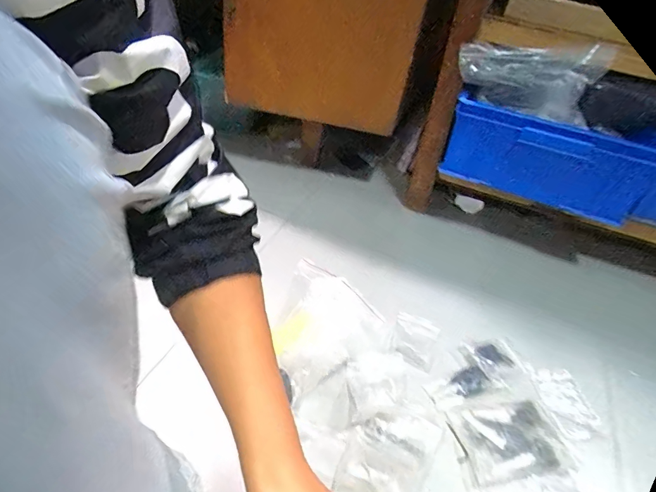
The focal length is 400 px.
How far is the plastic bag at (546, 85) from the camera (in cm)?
66.9
